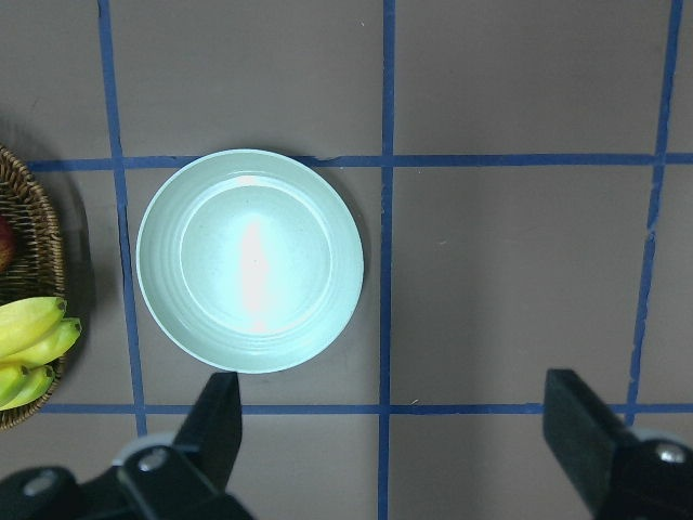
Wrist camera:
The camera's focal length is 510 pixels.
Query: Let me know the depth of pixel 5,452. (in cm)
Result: 50.1 centimeters
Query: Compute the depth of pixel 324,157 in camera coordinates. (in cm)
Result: 44.1 centimeters
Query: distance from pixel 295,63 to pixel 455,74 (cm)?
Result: 13.5 centimeters
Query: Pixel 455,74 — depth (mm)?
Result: 427 millimeters
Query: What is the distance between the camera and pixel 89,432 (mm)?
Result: 495 millimeters
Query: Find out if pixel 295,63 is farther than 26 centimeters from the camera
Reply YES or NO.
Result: YES
